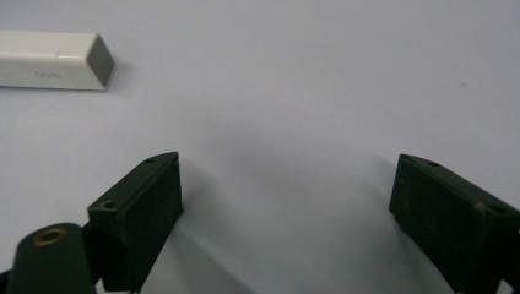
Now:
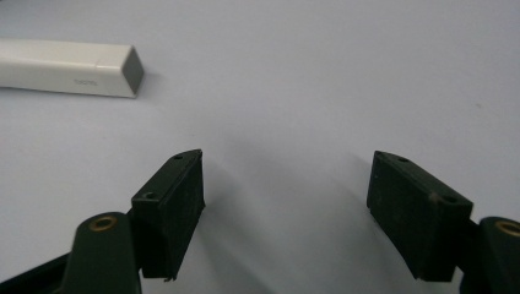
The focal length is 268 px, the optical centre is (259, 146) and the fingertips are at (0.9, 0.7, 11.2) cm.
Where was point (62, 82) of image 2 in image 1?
[21, 75]
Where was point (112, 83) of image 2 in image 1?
[77, 75]
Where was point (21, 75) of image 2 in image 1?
out of view
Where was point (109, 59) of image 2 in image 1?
[72, 48]
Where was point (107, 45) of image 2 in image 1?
[68, 34]
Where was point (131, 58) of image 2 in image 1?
[97, 47]
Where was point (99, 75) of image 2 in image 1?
[62, 66]
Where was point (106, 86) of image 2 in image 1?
[70, 78]
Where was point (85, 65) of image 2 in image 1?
[44, 56]
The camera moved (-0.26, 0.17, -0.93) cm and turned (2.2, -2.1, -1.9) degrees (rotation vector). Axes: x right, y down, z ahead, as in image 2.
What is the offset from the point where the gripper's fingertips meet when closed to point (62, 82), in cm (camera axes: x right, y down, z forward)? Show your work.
In image 1: (21, 75)
Lens distortion: small
Without the rotation = (21, 75) rotated by (-2.2, 2.1, 1.9) degrees = (42, 81)
Disparity in x = 42 - 62 = -20 px
Pixels from centre = 42 - 259 = -217 px
Depth = (focal length × move right - pixels from centre × move ahead) / disparity = (268 × (-0.26) - (-217) × (-0.93)) / (-20) = (-69.68 - 201.81) / (-20) = -271.49 / (-20) = 13.6 cm
Right of the camera = (x - centre x) × depth / focal length = (62 - 259) × 13.6 / 268 = -10.0 cm
Down from the camera = (y - centre y) × depth / focal length = (82 - 146) × 13.6 / 268 = -3.2 cm
Offset = (right, down, depth) - fingertips = (-10.0, -3.2, 13.6) - (0.9, 0.7, 11.2) = (-10.9, -3.9, 2.4) cm
Between the fingers? no
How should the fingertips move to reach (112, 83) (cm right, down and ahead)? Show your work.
In image 1: (77, 75)
Lens distortion: small
Without the rotation = (77, 75) rotated by (-2.2, 2.1, 1.9) degrees = (95, 82)
Disparity in x = 95 - 112 = -17 px
Pixels from centre = 95 - 259 = -164 px
Depth = (focal length × move right - pixels from centre × move ahead) / disparity = (268 × (-0.26) - (-164) × (-0.93)) / (-17) = (-69.68 - 152.52) / (-17) = -222.2 / (-17) = 13.1 cm
Right of the camera = (x - centre x) × depth / focal length = (112 - 259) × 13.1 / 268 = -7.2 cm
Down from the camera = (y - centre y) × depth / focal length = (83 - 146) × 13.1 / 268 = -3.1 cm
Offset = (right, down, depth) - fingertips = (-7.2, -3.1, 13.1) - (0.9, 0.7, 11.2) = (-8.1, -3.8, 1.9) cm
Between the fingers? no
